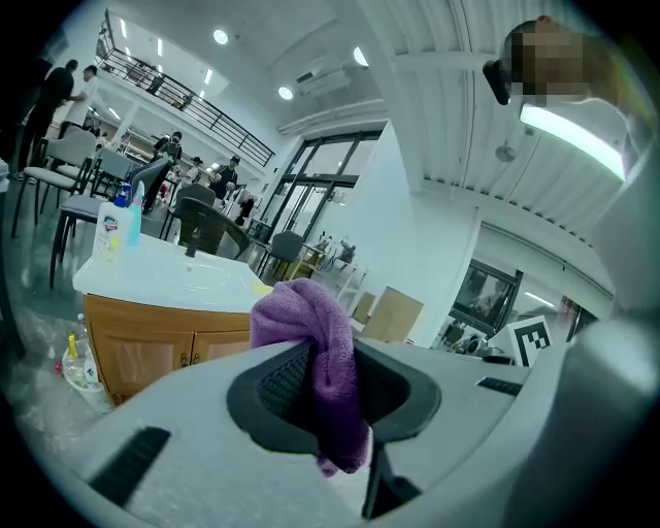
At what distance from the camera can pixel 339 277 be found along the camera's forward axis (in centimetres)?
237.2

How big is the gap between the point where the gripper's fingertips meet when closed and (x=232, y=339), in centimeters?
49.4

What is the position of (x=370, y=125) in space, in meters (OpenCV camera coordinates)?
(1.167, -3.774, 3.447)

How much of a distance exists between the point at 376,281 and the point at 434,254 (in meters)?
0.98

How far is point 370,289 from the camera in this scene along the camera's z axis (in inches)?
96.39

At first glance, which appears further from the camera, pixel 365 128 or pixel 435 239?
pixel 365 128

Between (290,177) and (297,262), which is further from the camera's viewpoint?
(290,177)

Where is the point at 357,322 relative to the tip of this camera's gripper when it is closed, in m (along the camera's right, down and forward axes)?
(0.443, 0.924, 2.237)

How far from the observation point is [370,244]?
2637 mm

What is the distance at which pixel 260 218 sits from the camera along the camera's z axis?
493.4 centimetres

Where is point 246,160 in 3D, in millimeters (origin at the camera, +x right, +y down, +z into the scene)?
(-2896, -3562, 4590)

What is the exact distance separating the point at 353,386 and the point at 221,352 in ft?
1.78

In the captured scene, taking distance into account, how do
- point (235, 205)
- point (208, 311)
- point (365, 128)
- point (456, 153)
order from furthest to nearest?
1. point (235, 205)
2. point (365, 128)
3. point (456, 153)
4. point (208, 311)

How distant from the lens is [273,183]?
16.033 ft

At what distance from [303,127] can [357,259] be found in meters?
5.23

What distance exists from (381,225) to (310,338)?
276.1cm

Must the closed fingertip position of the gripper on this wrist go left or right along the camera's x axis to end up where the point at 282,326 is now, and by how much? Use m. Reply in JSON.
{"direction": "left", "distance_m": 0.041}

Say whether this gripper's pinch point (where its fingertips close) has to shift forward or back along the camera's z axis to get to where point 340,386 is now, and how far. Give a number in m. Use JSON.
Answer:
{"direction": "back", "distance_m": 0.028}

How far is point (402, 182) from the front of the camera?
2.55 metres

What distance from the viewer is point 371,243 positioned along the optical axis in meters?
2.63

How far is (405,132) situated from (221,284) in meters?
2.21

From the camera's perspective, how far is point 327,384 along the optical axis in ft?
0.28

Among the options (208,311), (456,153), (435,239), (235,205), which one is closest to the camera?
(208,311)

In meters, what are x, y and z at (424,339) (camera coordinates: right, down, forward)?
(1.341, 1.114, 1.850)

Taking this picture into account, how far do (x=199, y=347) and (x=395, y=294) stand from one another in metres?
2.34

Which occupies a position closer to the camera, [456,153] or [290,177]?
[456,153]

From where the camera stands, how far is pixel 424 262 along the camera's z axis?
2.12 m
